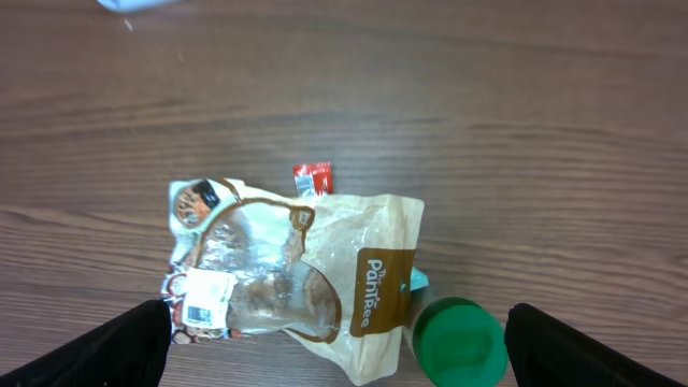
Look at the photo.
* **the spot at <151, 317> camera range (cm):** 8.5
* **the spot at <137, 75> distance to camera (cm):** 35.0
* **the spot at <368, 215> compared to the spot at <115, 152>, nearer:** spot at <368, 215>
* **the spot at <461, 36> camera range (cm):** 35.0
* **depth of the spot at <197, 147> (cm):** 34.3
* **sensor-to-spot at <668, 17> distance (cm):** 35.0
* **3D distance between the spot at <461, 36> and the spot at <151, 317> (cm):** 36.6
